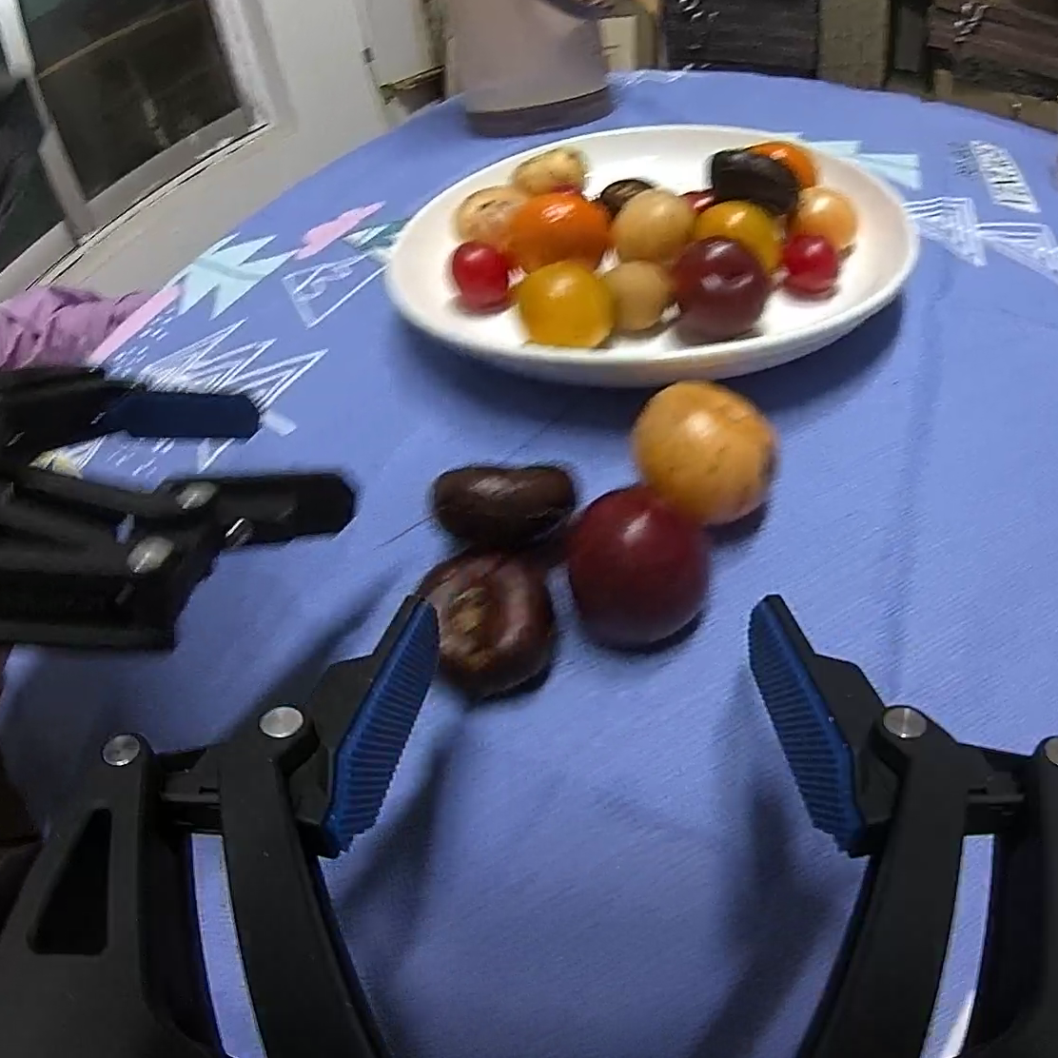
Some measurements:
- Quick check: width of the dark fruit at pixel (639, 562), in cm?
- about 3.5 cm
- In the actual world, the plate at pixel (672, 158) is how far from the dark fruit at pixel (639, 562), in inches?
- about 12.2 in
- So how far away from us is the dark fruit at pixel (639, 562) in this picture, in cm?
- about 13.5 cm
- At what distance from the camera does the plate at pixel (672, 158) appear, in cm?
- about 34.6 cm
